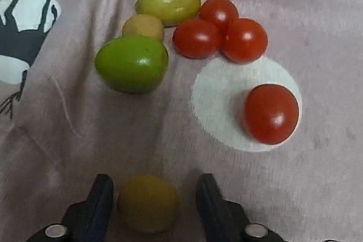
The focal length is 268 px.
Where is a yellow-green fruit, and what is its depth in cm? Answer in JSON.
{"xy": [169, 2], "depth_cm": 16.7}
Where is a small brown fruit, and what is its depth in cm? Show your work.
Pixel: (144, 27)
Opposite edges: (124, 23), (164, 30)
Span in pixels = sqrt((164 - 124)**2 + (30 - 23)**2) = 41 px
True span ~ 2.6 cm
Depth = focal length * true span / span in pixels = 268 * 2.6 / 41 = 17.0 cm
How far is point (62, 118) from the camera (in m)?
0.135
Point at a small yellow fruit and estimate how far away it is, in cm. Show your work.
Pixel: (148, 203)
Opposite edges: (116, 204), (179, 204)
Span in pixels = 179 - 116 = 63 px
True span ~ 2.7 cm
Depth = focal length * true span / span in pixels = 268 * 2.7 / 63 = 11.5 cm
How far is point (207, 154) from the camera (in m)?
0.136
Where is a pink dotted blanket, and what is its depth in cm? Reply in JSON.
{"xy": [351, 23], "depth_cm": 16.0}
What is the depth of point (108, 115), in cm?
15.2
